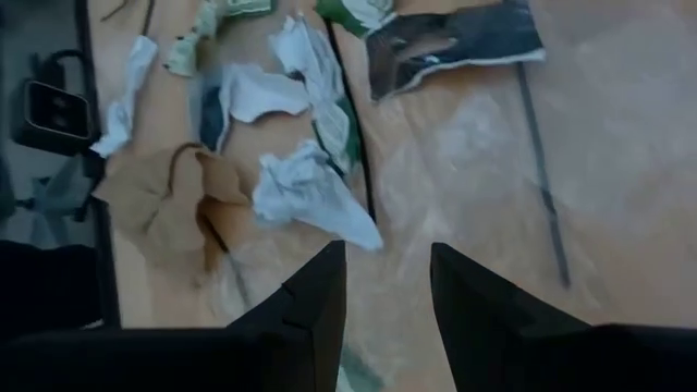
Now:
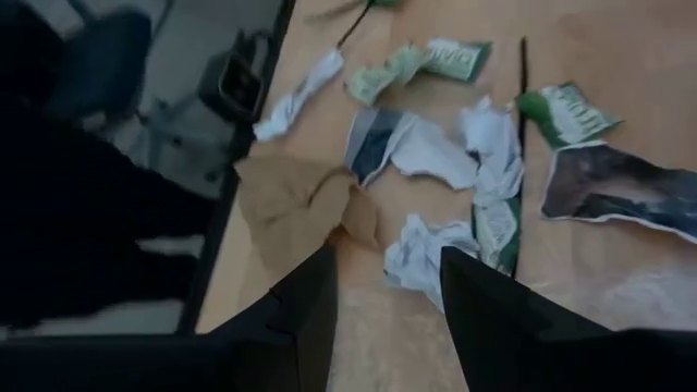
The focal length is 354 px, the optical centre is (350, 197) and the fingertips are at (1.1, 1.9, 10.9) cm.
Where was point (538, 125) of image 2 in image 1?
[342, 24]
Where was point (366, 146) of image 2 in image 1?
[204, 114]
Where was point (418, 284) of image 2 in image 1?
[278, 210]
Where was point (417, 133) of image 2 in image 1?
[243, 79]
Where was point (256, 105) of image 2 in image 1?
[89, 126]
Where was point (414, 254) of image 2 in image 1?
[265, 185]
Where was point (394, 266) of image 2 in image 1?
[259, 207]
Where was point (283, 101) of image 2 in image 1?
[112, 109]
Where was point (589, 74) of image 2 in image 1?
out of view
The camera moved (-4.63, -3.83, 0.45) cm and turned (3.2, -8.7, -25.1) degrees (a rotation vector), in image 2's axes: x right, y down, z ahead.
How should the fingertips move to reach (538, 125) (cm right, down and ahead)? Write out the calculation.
Match in image 1: (342, 24)
Lens distortion: small
With the camera's turn undone = (342, 24) rotated by (-3.2, 8.7, 25.1) degrees = (464, 68)
Parallax in x = 464 - 538 = -74 px
Pixels from centre = 464 - 350 = 114 px
Depth = (focal length * move right - pixels from centre * move ahead) / parallax = (354 * (-4.63) - 114 * 0.45) / (-74) = (-1639.02 - 51.3) / (-74) = -1690.32 / (-74) = 22.8 cm
Right of the camera ~ 12.3 cm
Down from the camera ~ -4.6 cm
Offset = (right, down, depth) - fingertips = (12.3, -4.6, 22.8) - (1.1, 1.9, 10.9) = (11.2, -6.5, 11.9) cm
Between the fingers? no
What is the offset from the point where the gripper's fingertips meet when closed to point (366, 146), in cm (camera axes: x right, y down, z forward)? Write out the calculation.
Match in image 1: (204, 114)
Lens distortion: small
With the camera's turn undone = (204, 114) rotated by (-3.2, 8.7, 25.1) degrees = (305, 97)
Parallax in x = 305 - 366 = -61 px
Pixels from centre = 305 - 350 = -45 px
Depth = (focal length * move right - pixels from centre * move ahead) / parallax = (354 * (-4.63) - (-45) * 0.45) / (-61) = (-1639.02 - (-20.25)) / (-61) = -1618.77 / (-61) = 26.5 cm
Right of the camera = (x - centre x) * depth / focal length = (366 - 350) * 26.5 / 354 = 1.2 cm
Down from the camera = (y - centre y) * depth / focal length = (146 - 197) * 26.5 / 354 = -3.8 cm
Offset = (right, down, depth) - fingertips = (1.2, -3.8, 26.5) - (1.1, 1.9, 10.9) = (0.1, -5.7, 15.6) cm
Between the fingers? no
